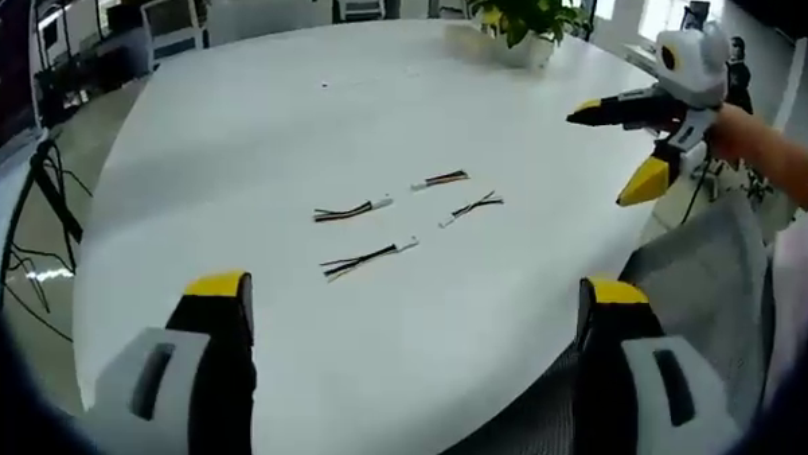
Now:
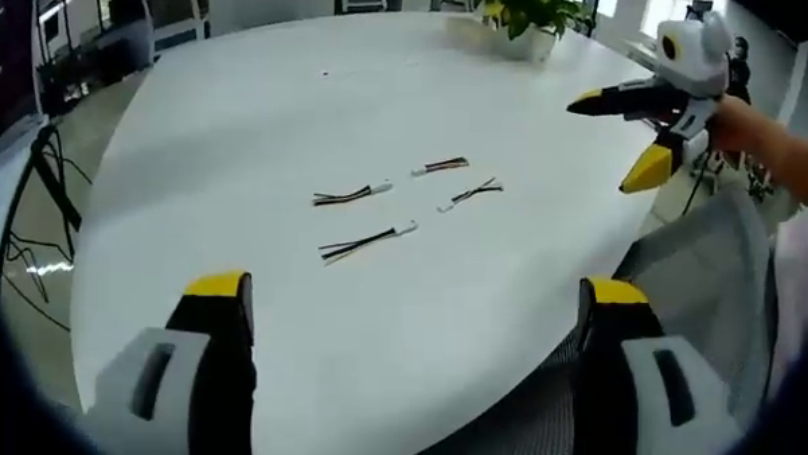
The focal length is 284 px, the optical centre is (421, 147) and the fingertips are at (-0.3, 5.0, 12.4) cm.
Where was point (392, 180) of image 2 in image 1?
[392, 195]
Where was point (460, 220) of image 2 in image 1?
[461, 234]
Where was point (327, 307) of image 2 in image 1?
[330, 322]
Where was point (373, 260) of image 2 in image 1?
[375, 276]
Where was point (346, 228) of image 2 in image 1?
[347, 244]
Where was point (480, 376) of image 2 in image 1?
[482, 381]
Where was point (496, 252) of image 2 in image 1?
[497, 265]
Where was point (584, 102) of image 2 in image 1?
[583, 113]
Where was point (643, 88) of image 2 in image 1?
[642, 98]
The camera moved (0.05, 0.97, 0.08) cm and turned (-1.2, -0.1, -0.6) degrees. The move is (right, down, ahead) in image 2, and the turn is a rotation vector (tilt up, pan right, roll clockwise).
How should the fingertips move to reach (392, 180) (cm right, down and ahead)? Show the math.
Same point in image 1: (392, 195)
Lens distortion: small
Without the rotation = (392, 195) rotated by (1.2, 0.1, 0.6) degrees = (392, 189)
Shift in y = 189 - 180 = 9 px, too small to triangulate
Estimated depth: about 33.3 cm
Right of the camera = (x - centre x) * depth / focal length = (392 - 421) * 33.3 / 284 = -3.4 cm
Down from the camera = (y - centre y) * depth / focal length = (180 - 147) * 33.3 / 284 = 3.9 cm
Offset = (right, down, depth) - fingertips = (-3.4, 3.9, 33.3) - (-0.3, 5.0, 12.4) = (-3.1, -1.1, 20.9) cm
Would closing now pinch that exact spot? no
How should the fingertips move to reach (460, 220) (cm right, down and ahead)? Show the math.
Same point in image 1: (461, 234)
Lens distortion: small
Without the rotation = (461, 234) rotated by (1.2, 0.1, 0.6) degrees = (460, 228)
Shift in y = 228 - 220 = 8 px, too small to triangulate
Estimated depth: about 29.7 cm
Right of the camera: about 4.2 cm
Down from the camera: about 7.8 cm
Offset = (right, down, depth) - fingertips = (4.2, 7.8, 29.7) - (-0.3, 5.0, 12.4) = (4.5, 2.8, 17.3) cm
Would closing now pinch that exact spot? no
